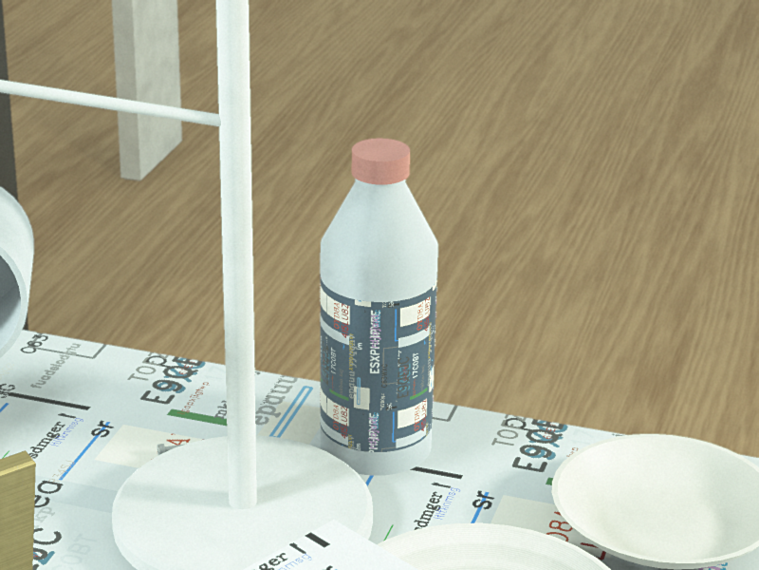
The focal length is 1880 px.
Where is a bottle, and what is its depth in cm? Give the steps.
Position in the image: (378, 318)
Edge pixels: (374, 475), (381, 139)
Apparent span = √((381 - 374)² + (475 - 139)²) = 336 px
Physical span ≈ 18.5 cm
Depth = focal length × physical span / apparent span = 1880 × 18.5 / 336 = 103.5 cm
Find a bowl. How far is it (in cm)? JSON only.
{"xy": [661, 500], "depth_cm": 100.3}
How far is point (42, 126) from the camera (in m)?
3.002
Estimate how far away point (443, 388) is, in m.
2.298
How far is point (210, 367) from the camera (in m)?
1.128
